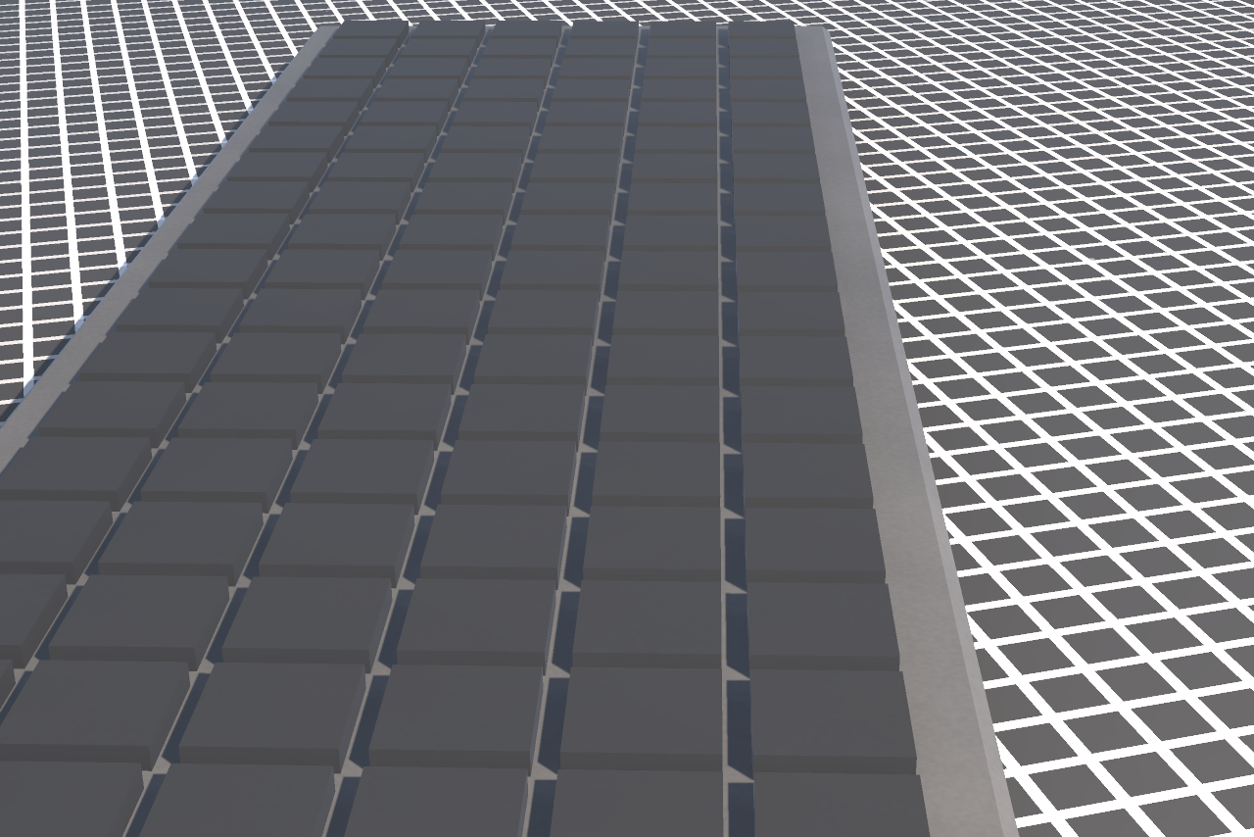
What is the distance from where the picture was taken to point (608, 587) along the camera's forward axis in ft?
0.739

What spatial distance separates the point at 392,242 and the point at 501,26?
152 millimetres

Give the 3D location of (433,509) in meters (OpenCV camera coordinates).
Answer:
(-0.025, 0.011, 0.250)

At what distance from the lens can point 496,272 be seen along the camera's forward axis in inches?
13.01

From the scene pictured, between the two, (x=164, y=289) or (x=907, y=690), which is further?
(x=164, y=289)

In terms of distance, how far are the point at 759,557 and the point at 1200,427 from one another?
10.4 centimetres

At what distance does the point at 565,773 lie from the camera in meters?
0.191

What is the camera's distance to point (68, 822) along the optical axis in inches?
7.28

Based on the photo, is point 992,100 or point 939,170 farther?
point 992,100

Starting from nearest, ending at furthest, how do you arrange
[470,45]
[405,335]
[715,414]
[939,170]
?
[715,414], [405,335], [939,170], [470,45]

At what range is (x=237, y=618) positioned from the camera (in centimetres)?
21.9

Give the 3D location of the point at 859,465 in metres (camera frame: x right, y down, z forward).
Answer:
(0.030, 0.006, 0.254)

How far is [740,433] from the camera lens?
0.888 ft

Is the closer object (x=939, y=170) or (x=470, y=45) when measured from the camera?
(x=939, y=170)

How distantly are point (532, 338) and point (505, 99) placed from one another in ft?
0.455

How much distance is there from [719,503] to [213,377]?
0.269 ft

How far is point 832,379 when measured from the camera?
28.0 cm

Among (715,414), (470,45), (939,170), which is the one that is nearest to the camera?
(715,414)

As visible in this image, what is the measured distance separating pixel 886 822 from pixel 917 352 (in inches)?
6.29

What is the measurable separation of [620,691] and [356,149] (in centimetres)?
20.7

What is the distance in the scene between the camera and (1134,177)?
0.422m

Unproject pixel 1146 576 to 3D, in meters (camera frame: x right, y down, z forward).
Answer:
(0.069, 0.021, 0.262)

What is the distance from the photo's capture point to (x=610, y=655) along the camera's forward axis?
212 mm
